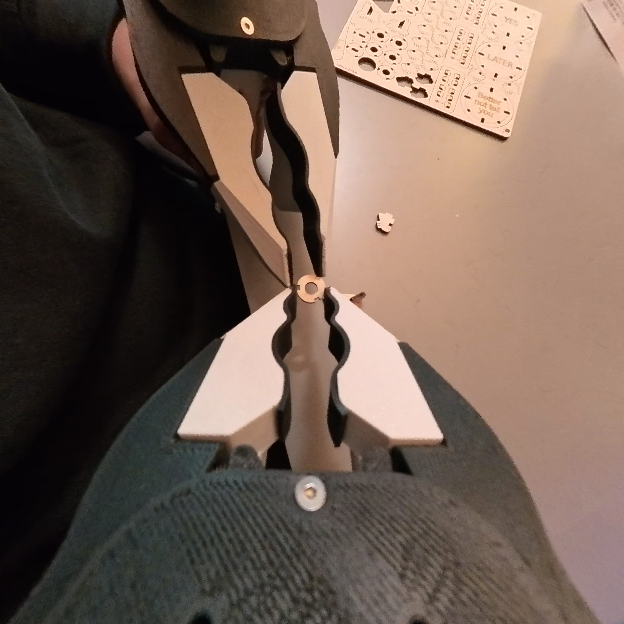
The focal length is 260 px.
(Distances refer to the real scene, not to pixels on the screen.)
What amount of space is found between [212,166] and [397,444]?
0.127m

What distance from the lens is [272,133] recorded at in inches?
5.56

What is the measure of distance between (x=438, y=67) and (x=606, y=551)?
0.417 meters

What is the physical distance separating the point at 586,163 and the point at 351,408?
35.3cm

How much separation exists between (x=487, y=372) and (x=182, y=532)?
218mm

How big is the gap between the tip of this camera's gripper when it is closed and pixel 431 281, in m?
0.113

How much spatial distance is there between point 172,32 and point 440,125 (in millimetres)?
236

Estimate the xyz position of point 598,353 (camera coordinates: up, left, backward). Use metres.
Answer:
(-0.033, -0.229, -0.209)

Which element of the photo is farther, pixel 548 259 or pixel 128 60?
pixel 548 259

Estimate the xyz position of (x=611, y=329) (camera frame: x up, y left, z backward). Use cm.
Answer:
(-1.4, -24.6, -21.5)

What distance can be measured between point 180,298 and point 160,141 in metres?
0.092

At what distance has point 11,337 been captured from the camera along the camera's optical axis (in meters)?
0.109

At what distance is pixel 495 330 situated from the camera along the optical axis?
206mm

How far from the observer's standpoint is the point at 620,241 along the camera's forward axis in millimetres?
235

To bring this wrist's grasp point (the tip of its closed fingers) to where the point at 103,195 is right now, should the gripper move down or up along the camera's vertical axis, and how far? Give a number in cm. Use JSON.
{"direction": "up", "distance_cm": 5.4}

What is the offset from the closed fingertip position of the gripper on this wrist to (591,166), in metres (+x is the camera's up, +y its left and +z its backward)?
(0.125, -0.267, -0.098)

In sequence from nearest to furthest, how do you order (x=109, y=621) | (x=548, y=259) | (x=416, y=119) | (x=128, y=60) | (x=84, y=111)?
(x=109, y=621) < (x=128, y=60) < (x=84, y=111) < (x=548, y=259) < (x=416, y=119)

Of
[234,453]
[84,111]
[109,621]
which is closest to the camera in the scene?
[109,621]

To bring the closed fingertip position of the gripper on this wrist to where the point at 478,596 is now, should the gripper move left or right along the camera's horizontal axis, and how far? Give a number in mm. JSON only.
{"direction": "right", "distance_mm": 25}

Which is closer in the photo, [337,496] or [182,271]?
[337,496]

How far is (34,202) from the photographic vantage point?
0.124m

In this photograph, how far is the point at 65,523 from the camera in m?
0.134

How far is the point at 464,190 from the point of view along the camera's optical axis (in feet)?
0.763

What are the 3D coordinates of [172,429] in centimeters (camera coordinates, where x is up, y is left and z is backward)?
(-2.9, 3.5, -6.5)

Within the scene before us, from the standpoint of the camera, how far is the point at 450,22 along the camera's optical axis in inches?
10.74

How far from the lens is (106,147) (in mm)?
164
